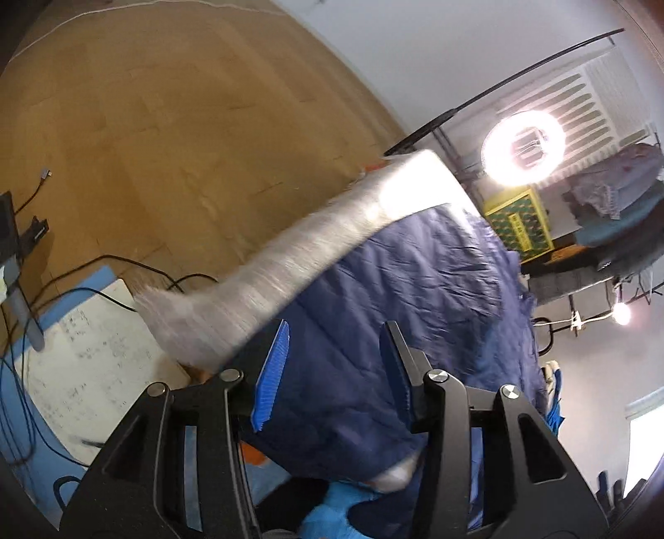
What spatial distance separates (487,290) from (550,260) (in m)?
1.120

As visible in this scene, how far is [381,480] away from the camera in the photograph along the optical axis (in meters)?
0.161

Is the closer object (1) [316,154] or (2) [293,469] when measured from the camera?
(2) [293,469]

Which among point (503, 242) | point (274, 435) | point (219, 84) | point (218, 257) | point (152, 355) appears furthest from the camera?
point (503, 242)

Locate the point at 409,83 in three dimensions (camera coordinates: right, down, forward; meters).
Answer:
(0.512, -1.189, 1.307)

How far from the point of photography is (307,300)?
192 mm

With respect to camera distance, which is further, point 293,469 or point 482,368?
point 482,368

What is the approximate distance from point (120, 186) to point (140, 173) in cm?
5.5

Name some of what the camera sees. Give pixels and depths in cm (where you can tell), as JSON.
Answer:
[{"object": "jacket", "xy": [398, 299], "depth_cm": 24.4}, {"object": "white board", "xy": [96, 356]}]

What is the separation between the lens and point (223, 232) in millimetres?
501

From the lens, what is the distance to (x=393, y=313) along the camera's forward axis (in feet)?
0.767

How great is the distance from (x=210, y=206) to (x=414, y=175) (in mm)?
411

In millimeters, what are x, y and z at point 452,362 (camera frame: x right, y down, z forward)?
(130, 103, 239)

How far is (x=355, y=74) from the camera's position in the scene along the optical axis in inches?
56.61

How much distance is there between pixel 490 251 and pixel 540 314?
1384 millimetres

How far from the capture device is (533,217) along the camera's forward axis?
0.907 meters

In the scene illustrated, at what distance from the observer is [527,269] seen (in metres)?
1.063

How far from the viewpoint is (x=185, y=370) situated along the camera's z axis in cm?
34.3
